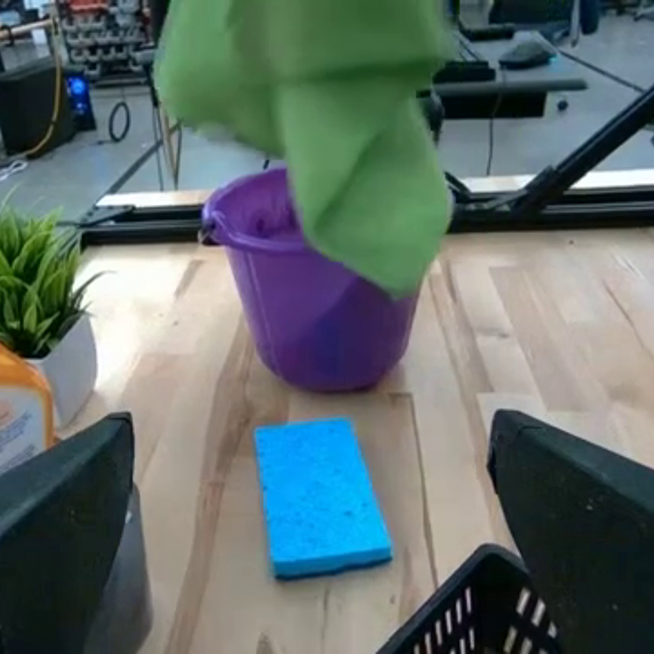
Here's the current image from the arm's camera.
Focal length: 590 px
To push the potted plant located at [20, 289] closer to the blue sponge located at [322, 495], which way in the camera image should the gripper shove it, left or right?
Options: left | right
right
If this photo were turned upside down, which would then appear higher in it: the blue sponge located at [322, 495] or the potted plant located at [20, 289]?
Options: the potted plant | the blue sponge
the blue sponge
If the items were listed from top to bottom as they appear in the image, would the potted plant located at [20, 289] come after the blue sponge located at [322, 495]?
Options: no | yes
no
